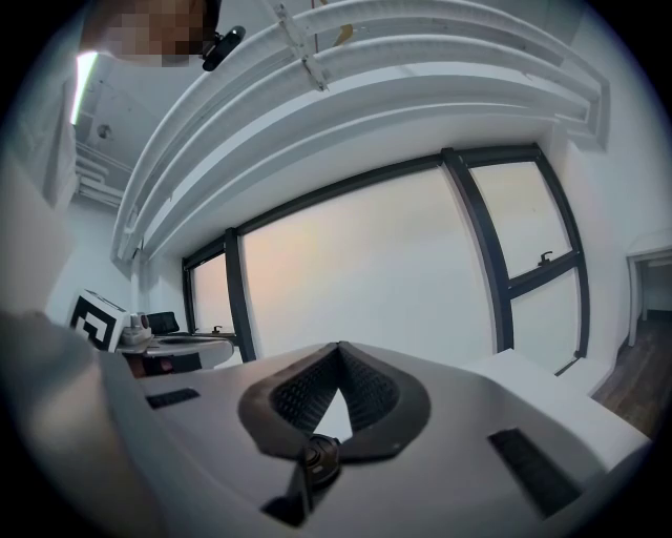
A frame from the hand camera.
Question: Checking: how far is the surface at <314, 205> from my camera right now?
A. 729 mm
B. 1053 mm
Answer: B. 1053 mm

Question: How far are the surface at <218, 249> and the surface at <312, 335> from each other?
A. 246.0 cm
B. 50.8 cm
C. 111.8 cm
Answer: C. 111.8 cm

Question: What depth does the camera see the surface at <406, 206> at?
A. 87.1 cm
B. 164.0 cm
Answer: A. 87.1 cm

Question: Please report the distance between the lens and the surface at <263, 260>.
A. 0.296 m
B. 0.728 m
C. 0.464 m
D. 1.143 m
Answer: D. 1.143 m

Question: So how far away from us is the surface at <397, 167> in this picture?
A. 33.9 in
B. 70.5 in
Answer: A. 33.9 in

